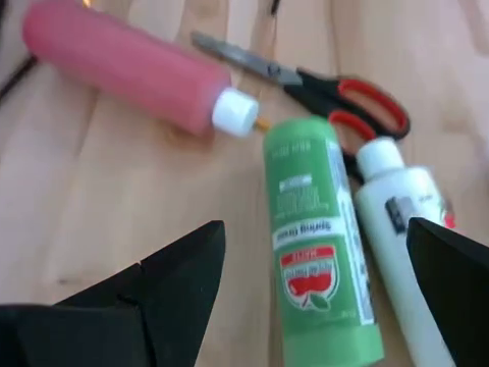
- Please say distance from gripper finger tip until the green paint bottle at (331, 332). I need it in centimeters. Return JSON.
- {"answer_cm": 6.6}
